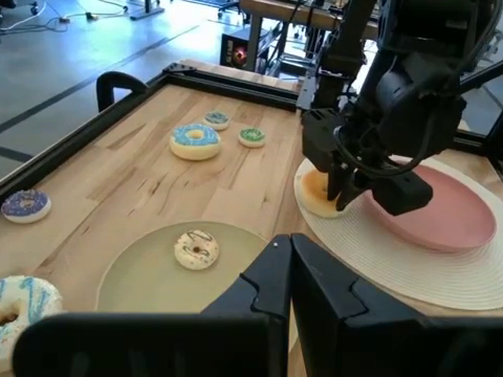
**Estimate the tiny cream donut at pixel (197,246)'s real width, not how big it looks in the image.**
approximately 4.6 cm

**Compute the depth of the pink dish in camera coordinates.**
approximately 49.1 cm

**Which object lies further away from the lens, the white-iced donut at pixel (215,119) or the tiny cream donut at pixel (197,246)?**
the white-iced donut

